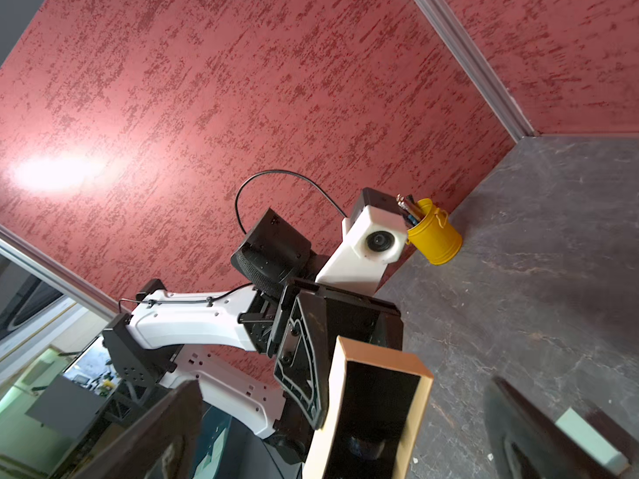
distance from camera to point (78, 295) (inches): 29.6
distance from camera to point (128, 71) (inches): 25.2
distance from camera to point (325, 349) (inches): 7.4
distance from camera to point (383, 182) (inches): 29.3
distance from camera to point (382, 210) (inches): 8.2
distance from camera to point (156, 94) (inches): 25.9
